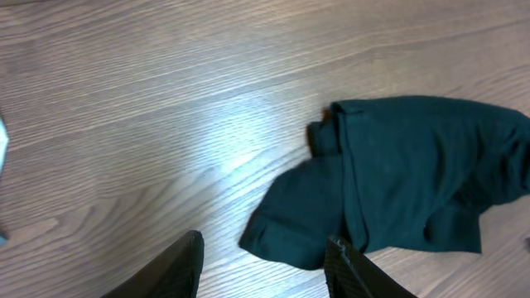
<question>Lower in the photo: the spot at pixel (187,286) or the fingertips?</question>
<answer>The spot at pixel (187,286).</answer>
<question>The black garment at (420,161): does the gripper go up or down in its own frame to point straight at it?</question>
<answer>Down.</answer>
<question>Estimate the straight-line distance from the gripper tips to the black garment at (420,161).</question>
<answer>0.378 metres.</answer>
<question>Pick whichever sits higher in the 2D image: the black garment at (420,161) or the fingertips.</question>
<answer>The black garment at (420,161).</answer>
